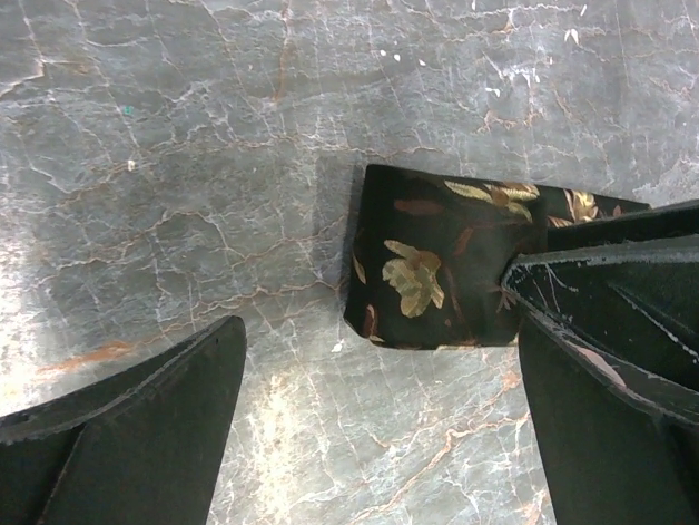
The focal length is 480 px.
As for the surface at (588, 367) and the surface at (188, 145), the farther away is the surface at (188, 145).
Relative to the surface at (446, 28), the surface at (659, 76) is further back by 0.08 m.
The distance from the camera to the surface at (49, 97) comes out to 0.16 m.
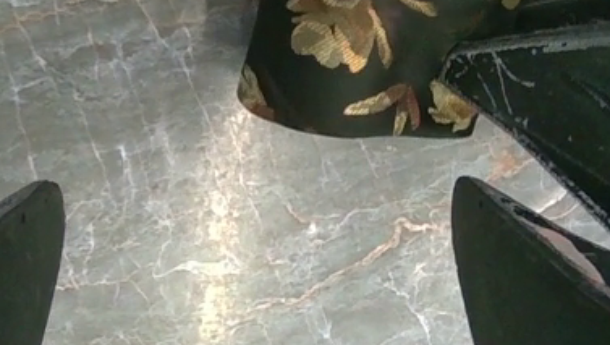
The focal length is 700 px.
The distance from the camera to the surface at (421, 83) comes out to 0.20 m.
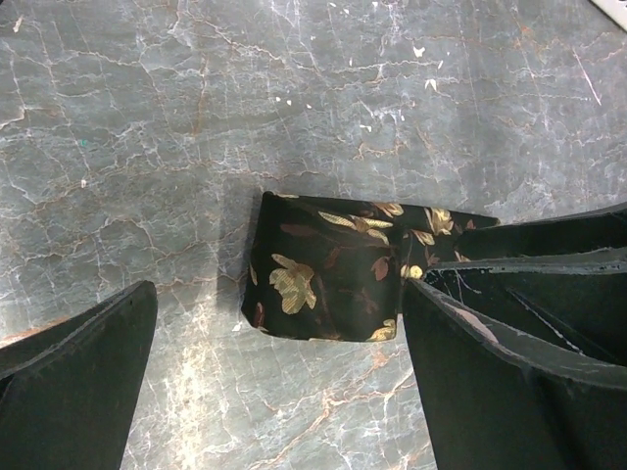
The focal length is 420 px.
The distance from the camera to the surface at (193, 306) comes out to 0.22 m.
